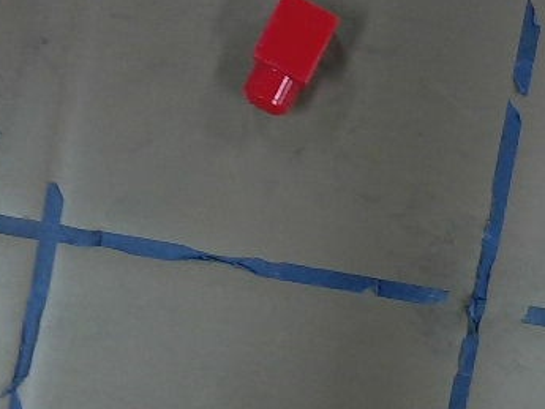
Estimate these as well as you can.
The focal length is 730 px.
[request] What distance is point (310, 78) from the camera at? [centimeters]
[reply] 36.9 cm or so.
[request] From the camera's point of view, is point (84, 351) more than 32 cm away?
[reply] Yes
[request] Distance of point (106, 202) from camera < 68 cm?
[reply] Yes
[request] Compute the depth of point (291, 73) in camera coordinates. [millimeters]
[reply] The camera is 367 mm from point (291, 73).
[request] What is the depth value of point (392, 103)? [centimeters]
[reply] Somewhere near 40.0 cm.
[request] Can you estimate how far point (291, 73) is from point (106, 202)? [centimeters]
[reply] Somewhere around 12.4 cm.
